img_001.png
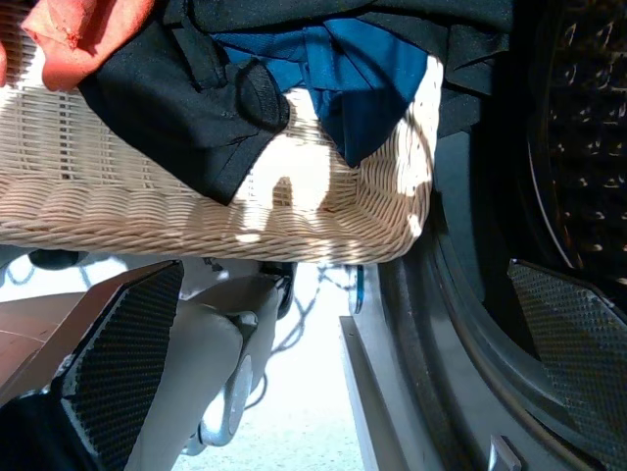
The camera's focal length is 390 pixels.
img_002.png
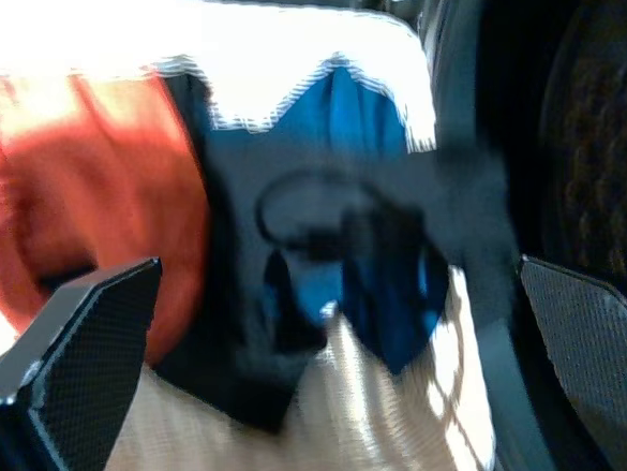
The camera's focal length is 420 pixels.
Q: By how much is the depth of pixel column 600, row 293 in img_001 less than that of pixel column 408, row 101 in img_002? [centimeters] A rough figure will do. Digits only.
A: 18
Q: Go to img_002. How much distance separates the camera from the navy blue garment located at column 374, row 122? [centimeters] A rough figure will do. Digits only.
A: 26
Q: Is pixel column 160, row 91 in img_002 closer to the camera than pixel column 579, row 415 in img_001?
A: no
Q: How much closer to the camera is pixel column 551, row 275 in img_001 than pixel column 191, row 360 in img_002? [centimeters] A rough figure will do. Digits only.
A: 17
